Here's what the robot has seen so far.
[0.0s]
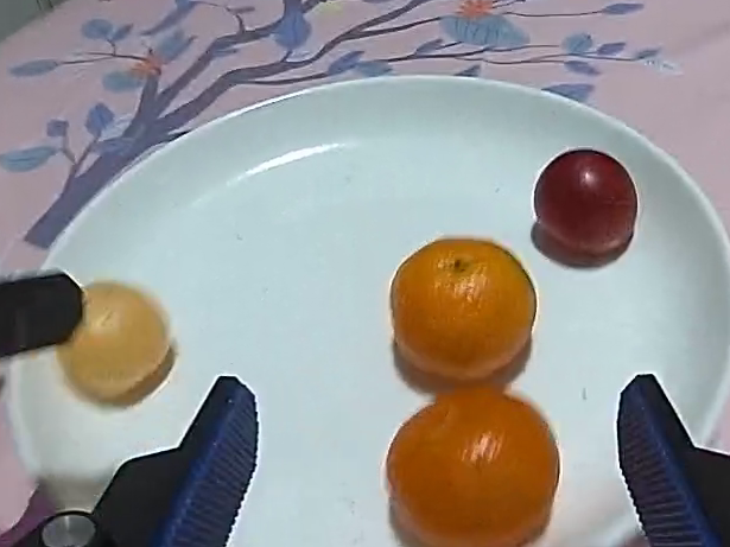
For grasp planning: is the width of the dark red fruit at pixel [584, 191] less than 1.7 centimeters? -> no
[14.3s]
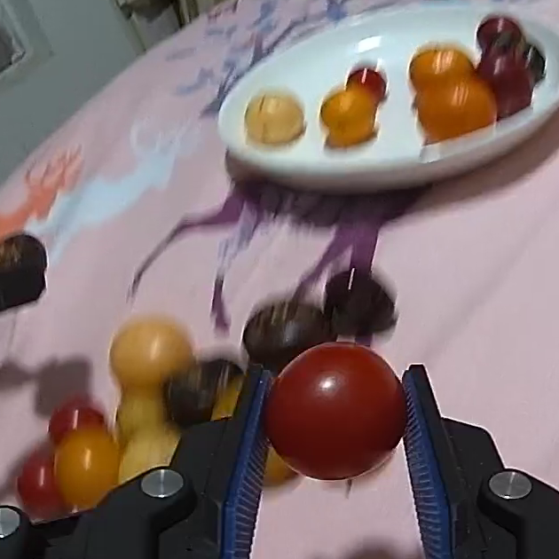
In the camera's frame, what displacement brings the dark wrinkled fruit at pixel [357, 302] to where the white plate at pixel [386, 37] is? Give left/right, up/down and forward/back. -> 3.4 centimeters to the right, then 20.8 centimeters up, then 22.4 centimeters forward
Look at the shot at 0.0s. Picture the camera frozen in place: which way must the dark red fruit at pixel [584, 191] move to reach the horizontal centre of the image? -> left
